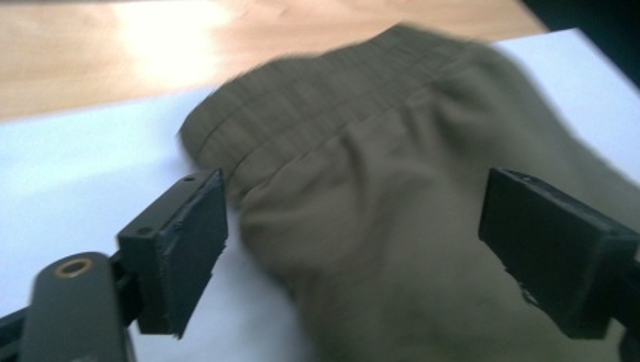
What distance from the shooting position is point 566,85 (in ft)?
1.013

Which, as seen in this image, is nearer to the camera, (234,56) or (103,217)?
(103,217)

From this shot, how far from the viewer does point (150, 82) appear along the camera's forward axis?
0.193 meters

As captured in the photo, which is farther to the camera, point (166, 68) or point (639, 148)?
point (639, 148)

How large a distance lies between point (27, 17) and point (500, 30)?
0.417m

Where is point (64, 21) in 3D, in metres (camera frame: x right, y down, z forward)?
(-0.153, -0.096, 0.195)

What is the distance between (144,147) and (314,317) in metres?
0.110

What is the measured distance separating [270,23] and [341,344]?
0.747ft

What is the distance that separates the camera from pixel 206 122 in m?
0.166

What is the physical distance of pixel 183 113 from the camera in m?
0.168

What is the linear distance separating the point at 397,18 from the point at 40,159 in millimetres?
299

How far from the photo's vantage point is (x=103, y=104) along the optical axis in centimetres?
17.8

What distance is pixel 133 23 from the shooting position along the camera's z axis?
0.211 metres

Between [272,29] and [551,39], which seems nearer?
[272,29]

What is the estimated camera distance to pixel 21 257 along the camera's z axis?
119 millimetres

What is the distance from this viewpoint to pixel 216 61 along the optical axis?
0.712 ft

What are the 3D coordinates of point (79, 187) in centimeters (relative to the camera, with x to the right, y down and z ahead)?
(-10.1, 0.3, 13.6)

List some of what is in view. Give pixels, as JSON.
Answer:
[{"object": "gathered waistband", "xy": [319, 112]}]
